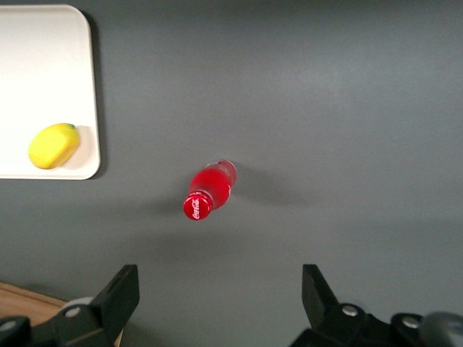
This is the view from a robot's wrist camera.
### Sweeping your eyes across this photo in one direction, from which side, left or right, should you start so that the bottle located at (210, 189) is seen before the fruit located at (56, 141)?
Right.

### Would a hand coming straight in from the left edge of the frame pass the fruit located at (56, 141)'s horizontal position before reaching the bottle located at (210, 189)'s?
Yes.

